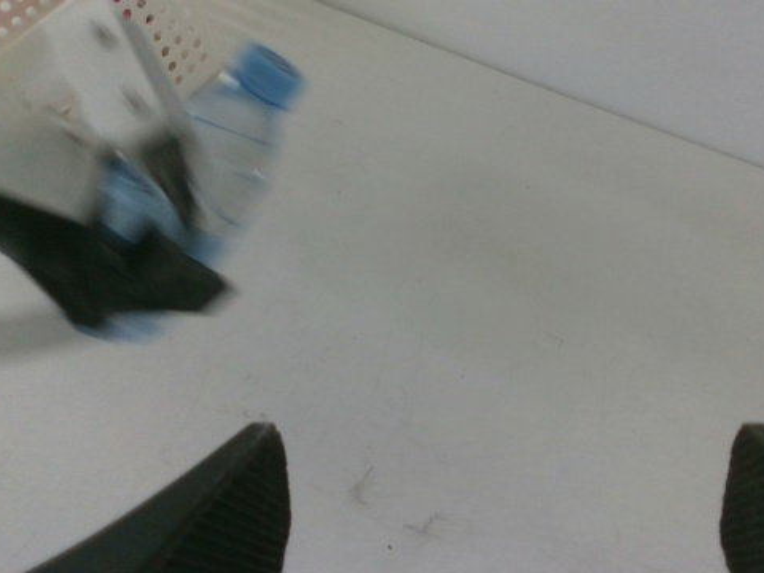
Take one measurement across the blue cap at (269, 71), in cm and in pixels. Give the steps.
Physical size ≈ 1.9 cm
Edge pixels: (256, 94), (280, 56)
Size in the image = sqrt((280 - 256)^2 + (94 - 56)^2) = 45 px
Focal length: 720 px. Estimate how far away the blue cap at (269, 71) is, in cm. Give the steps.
Depth = focal length * physical size / size in the image = 720 * 1.9 / 45 = 30.4 cm
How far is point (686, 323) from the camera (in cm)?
51.5
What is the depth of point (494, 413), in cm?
48.1
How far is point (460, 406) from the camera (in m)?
0.48
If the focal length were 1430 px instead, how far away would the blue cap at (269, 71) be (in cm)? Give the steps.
Depth = focal length * physical size / size in the image = 1430 * 1.9 / 45 = 60.4 cm
